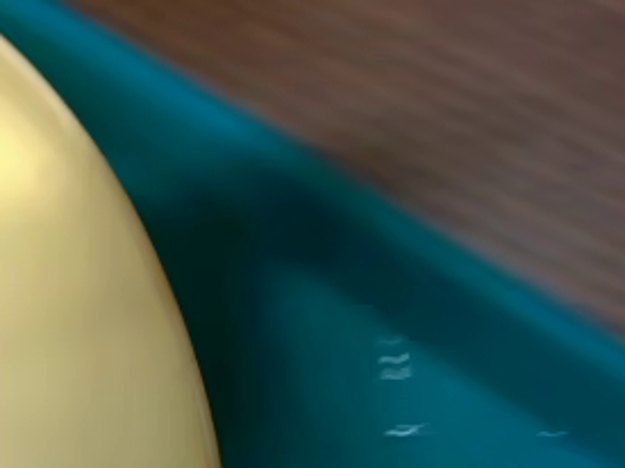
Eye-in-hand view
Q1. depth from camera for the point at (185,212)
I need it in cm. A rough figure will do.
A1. Looks like 13 cm.

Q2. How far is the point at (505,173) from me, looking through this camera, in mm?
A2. 136 mm or so.

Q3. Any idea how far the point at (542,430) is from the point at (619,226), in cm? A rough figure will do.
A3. It's about 4 cm.

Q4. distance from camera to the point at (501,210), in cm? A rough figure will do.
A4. 14 cm.

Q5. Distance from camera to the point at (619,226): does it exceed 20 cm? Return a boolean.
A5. False

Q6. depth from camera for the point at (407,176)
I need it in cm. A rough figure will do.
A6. That's 14 cm.

